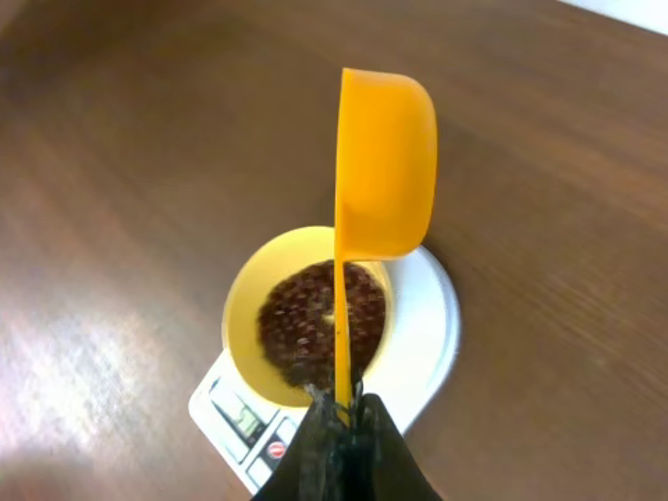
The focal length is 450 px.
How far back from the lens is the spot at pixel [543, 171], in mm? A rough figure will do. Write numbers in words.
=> three hundred forty-nine millimetres
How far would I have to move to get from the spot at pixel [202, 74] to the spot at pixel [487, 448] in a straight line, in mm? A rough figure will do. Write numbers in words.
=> four hundred ninety-one millimetres
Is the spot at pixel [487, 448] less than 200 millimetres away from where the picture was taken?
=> no
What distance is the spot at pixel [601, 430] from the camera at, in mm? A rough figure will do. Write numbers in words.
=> two hundred eighty millimetres
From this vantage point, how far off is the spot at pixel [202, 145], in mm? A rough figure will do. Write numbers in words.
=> four hundred ninety-nine millimetres
